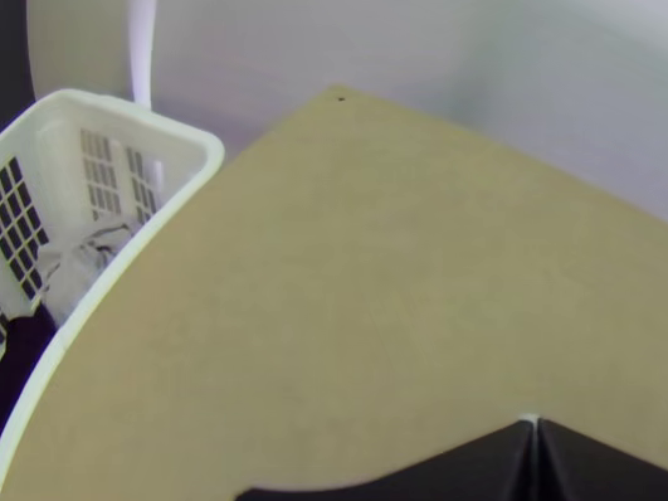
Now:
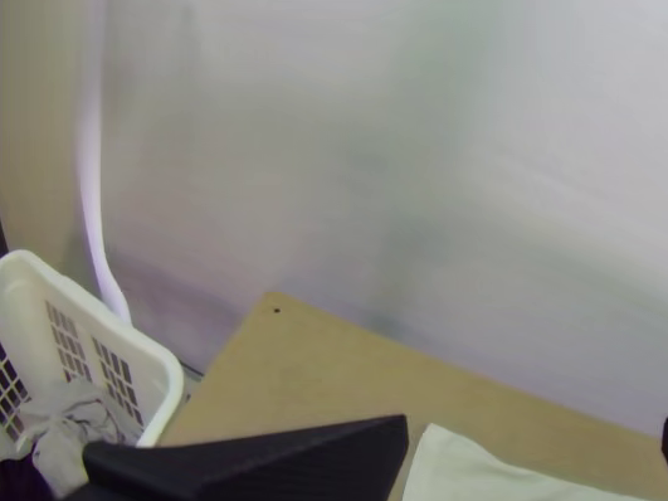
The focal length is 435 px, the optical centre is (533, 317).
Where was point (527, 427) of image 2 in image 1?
[620, 226]
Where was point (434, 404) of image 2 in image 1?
[516, 187]
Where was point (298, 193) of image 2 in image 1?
out of view
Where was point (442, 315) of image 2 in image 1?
[521, 122]
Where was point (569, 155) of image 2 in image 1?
out of view
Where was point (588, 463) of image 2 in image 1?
out of view
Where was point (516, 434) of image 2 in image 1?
[608, 230]
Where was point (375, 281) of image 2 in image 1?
[450, 84]
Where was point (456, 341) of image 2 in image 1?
[534, 155]
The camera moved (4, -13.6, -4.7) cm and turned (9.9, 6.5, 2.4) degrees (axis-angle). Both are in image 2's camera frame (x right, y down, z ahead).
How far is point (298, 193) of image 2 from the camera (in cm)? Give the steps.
Match in image 1: out of view, so can't triangulate
Depth by eye ≈ 42.8 cm
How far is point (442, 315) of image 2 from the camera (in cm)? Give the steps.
Match in image 1: (521, 122)
Lens distortion: too large to triangulate
Depth by eye ≈ 53.7 cm
